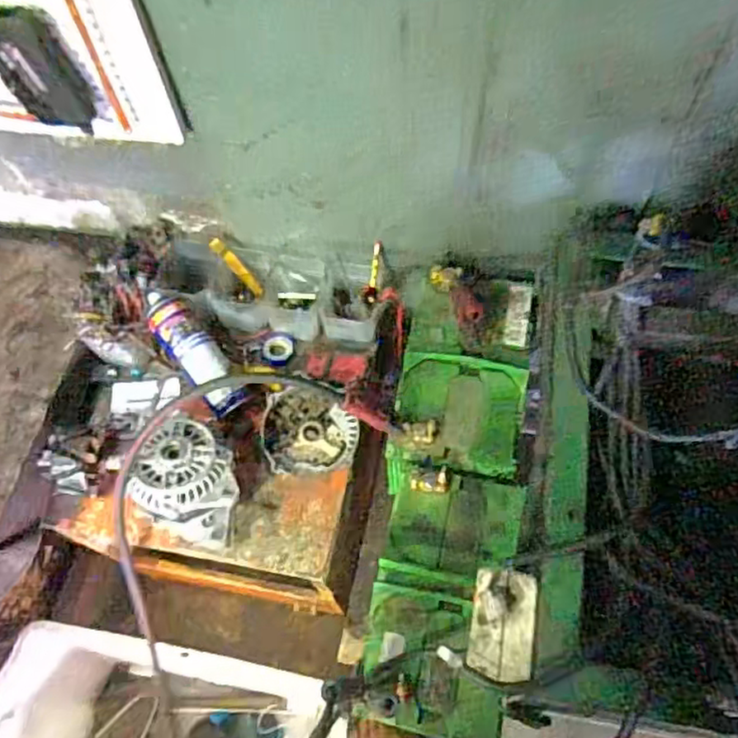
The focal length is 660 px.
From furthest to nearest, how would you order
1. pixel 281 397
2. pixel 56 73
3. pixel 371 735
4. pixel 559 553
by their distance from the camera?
pixel 371 735 > pixel 281 397 > pixel 56 73 > pixel 559 553

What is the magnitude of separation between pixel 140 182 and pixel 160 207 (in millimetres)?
56

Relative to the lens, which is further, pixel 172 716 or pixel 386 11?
pixel 172 716

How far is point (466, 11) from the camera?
750mm

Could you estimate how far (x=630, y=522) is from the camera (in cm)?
65.6

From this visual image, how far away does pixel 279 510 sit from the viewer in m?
0.969

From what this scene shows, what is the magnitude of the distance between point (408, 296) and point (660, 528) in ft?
1.561

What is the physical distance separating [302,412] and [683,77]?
2.088ft

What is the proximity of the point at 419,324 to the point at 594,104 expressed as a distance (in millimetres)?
362

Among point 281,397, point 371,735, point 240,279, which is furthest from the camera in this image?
point 371,735

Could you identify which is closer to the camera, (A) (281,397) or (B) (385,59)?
(B) (385,59)

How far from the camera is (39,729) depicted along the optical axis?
1.130 m

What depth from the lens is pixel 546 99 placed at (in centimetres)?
77.1

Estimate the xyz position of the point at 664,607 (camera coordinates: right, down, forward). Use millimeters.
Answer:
(281, 227, 625)

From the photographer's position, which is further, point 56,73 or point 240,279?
point 240,279

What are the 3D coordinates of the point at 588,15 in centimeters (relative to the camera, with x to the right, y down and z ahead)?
(23.6, -37.9, 70.3)

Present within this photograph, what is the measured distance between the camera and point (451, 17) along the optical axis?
0.761 m

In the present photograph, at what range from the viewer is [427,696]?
74.7 centimetres

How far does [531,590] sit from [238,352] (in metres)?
0.653

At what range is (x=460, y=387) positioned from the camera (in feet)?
2.949

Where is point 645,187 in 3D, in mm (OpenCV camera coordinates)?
(317, -207, 752)

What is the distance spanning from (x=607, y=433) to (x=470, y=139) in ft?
1.323

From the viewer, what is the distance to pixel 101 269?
1014mm
